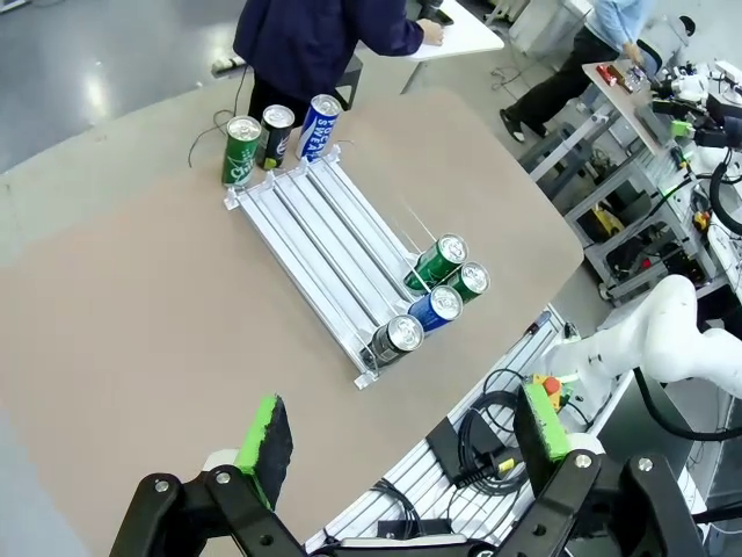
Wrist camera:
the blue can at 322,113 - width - 1.9 inches
